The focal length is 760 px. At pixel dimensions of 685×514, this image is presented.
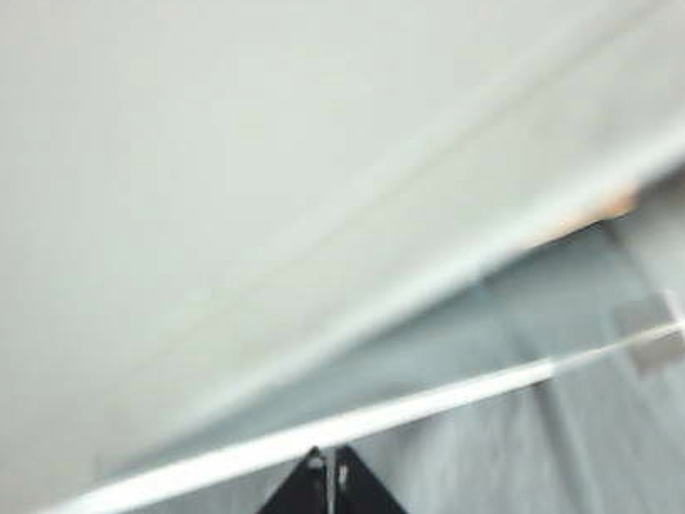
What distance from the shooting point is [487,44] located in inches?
4.00

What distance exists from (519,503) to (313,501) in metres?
0.291

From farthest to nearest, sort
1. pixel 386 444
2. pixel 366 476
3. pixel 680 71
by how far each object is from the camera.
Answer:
pixel 386 444 → pixel 366 476 → pixel 680 71

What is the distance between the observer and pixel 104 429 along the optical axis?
132mm

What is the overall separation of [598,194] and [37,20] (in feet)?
0.338

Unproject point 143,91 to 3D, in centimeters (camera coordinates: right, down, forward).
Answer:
(-3.3, -2.7, 12.7)

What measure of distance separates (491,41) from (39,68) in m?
0.083

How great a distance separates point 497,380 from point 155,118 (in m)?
0.257

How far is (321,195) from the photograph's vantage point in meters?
0.112

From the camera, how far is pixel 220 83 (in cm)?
12.0

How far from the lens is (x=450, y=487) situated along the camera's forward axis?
33.7 centimetres

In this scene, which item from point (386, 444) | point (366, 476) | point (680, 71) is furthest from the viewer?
point (386, 444)

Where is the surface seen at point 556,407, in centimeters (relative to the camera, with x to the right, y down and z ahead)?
(12.5, 8.8, 44.4)

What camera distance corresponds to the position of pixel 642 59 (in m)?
0.094

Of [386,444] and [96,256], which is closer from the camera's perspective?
[96,256]

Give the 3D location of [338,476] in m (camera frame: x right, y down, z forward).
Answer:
(-0.001, 0.034, 0.116)

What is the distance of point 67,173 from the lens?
135mm

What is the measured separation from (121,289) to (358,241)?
45 mm

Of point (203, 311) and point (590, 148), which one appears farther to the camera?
point (203, 311)

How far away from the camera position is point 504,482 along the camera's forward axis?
0.370 m

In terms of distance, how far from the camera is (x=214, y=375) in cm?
12.2

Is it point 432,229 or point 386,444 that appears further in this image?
point 386,444

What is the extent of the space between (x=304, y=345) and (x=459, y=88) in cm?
4.3
